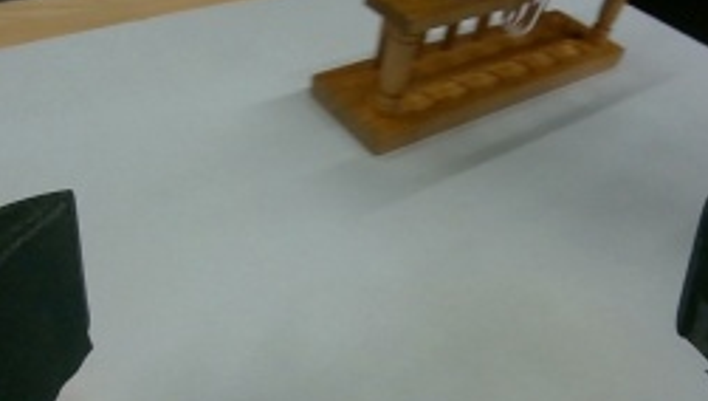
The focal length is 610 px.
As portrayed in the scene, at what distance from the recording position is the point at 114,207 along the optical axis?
28.9 centimetres

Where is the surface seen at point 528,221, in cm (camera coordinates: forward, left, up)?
(33.0, -9.2, -1.1)

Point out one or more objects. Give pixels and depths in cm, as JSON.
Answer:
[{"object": "wooden rack", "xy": [489, 38], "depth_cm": 43.9}]

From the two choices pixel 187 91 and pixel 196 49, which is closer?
pixel 187 91

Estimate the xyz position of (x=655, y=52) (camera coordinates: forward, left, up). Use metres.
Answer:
(0.498, -0.241, 0.119)

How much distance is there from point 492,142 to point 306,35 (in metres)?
0.154

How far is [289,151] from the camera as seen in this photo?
0.339 metres

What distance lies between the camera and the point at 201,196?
0.303 meters

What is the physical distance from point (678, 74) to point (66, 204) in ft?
1.629

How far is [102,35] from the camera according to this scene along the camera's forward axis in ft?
1.286

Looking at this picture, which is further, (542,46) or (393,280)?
(542,46)

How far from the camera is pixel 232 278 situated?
10.65 inches

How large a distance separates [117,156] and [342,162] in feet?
0.394

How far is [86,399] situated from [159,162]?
134 mm

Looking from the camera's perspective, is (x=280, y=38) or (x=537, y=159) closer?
(x=537, y=159)

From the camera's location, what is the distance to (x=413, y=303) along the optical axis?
27.8 cm

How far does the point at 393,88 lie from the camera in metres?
0.339

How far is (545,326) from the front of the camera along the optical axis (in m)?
0.281
